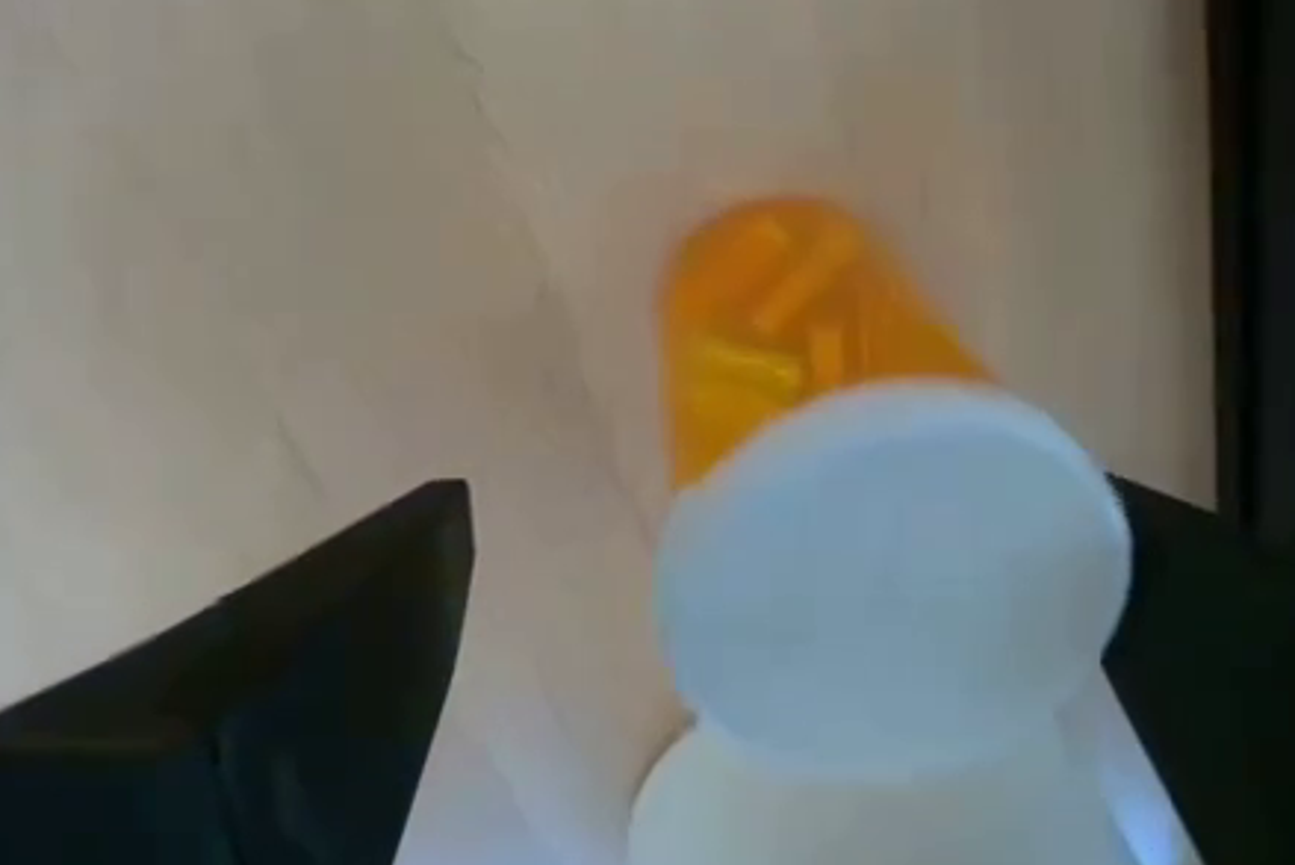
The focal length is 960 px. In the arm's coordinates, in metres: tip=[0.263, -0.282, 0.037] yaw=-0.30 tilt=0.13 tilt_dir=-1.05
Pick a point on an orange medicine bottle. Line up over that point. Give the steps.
Orange medicine bottle: pixel (780, 329)
Going straight down, the gripper lands at: (765, 528)
Offset right in the image ≈ 0.004 m
Offset up in the image ≈ 0.017 m
Image right, in the arm's axes = (cos(yaw), sin(yaw)) = (cos(-0.30), sin(-0.30)) = (0.955, -0.296)
Image up, in the arm's axes = (-sin(yaw), cos(yaw)) = (0.296, 0.955)
Move = offset right · image right + offset up · image up = 0.004 · (0.955, -0.296) + 0.017 · (0.296, 0.955) = (0.009, 0.015) m
New position = tip + move = (0.263, -0.282) + (0.009, 0.015) = (0.272, -0.267) m
Distance to move = √(0.009² + 0.015²) = 0.017 m
Already lined up (within 0.02 m)? 0.017 < 0.02, so yes
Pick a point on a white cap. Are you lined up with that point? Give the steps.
White cap: pixel (889, 550)
Going straight down, the gripper lands at: (765, 528)
Offset right in the image ≈ 0.007 m
Offset up in the image ≈ 0.012 m, ignoring height (the point only appears below the landing spot because of the viewpoint)
Image right, in the arm's axes = (cos(yaw), sin(yaw)) = (cos(-0.30), sin(-0.30)) = (0.955, -0.296)
Image up, in the arm's axes = (-sin(yaw), cos(yaw)) = (0.296, 0.955)
Move = offset right · image right + offset up · image up = 0.007 · (0.955, -0.296) + 0.012 · (0.296, 0.955) = (0.010, 0.009) m
New position = tip + move = (0.263, -0.282) + (0.010, 0.009) = (0.273, -0.273) m
Distance to move = √(0.010² + 0.009²) = 0.013 m
Lined up (within 0.02 m)? 0.013 < 0.02, so yes
